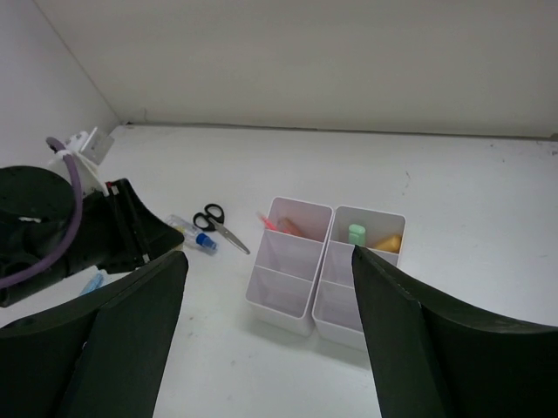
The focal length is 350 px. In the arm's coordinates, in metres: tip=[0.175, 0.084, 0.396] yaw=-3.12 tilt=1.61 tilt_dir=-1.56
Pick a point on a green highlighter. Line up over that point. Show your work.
Green highlighter: at (357, 231)
Going straight down, the gripper lands: below the picture
Offset right in the picture ≈ 0.058 m
Offset up in the picture ≈ 0.206 m
Picture right, in the arm's axes = (cos(yaw), sin(yaw)) = (cos(-3.12), sin(-3.12)) = (-1.000, -0.022)
Picture up, in the arm's axes = (-sin(yaw), cos(yaw)) = (0.022, -1.000)
Move = offset right × picture right + offset up × picture up = 0.058 × (-1.000, -0.022) + 0.206 × (0.022, -1.000) = (-0.053, -0.207) m
New position = tip + move = (0.175, 0.084) + (-0.053, -0.207) = (0.122, -0.123) m
Distance to move = √((-0.053)² + (-0.207)²) = 0.214 m
Lined up before the move (within 0.02 m)? 0.214 ≥ 0.02, so no
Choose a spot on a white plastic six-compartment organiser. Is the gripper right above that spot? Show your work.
White plastic six-compartment organiser: at (301, 286)
Going straight down, the gripper lands: below the picture
Offset right in the picture ≈ -0.030 m
Offset up in the picture ≈ 0.162 m
Picture right, in the arm's axes = (cos(yaw), sin(yaw)) = (cos(-3.12), sin(-3.12)) = (-1.000, -0.022)
Picture up, in the arm's axes = (-sin(yaw), cos(yaw)) = (0.022, -1.000)
Move = offset right × picture right + offset up × picture up = -0.030 × (-1.000, -0.022) + 0.162 × (0.022, -1.000) = (0.034, -0.161) m
New position = tip + move = (0.175, 0.084) + (0.034, -0.161) = (0.209, -0.077) m
Distance to move = √(0.034² + (-0.161)²) = 0.165 m
Lined up (within 0.02 m)? 0.165 ≥ 0.02, so no
